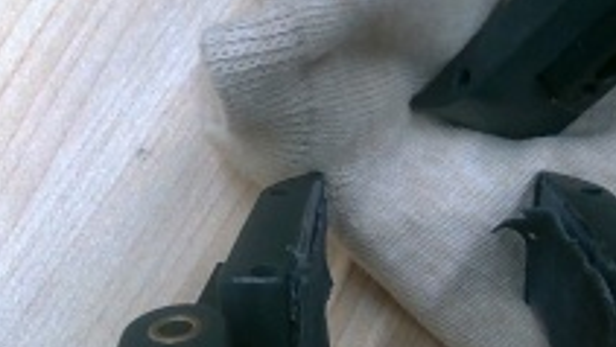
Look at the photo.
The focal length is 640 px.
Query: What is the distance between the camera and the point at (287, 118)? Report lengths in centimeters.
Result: It's about 10.2 cm away.
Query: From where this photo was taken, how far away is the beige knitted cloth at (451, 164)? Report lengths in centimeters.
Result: The depth is 10.2 cm.
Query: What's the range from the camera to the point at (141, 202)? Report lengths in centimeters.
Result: It's about 12.5 cm away.
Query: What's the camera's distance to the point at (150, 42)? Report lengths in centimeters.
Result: The camera is 13.6 cm from the point at (150, 42).
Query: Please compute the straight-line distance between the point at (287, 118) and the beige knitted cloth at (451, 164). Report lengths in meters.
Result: 0.027 m or so.
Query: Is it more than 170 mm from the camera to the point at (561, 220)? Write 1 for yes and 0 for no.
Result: 0
